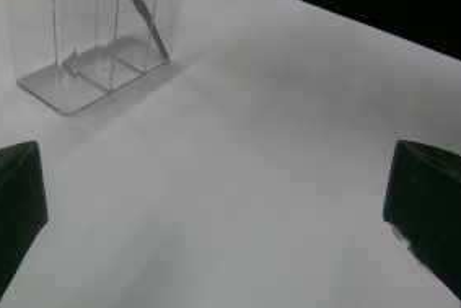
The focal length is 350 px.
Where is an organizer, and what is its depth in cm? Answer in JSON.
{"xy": [93, 5], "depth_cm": 21.0}
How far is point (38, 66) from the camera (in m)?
0.23
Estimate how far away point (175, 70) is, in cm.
31.8
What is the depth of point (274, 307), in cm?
17.2
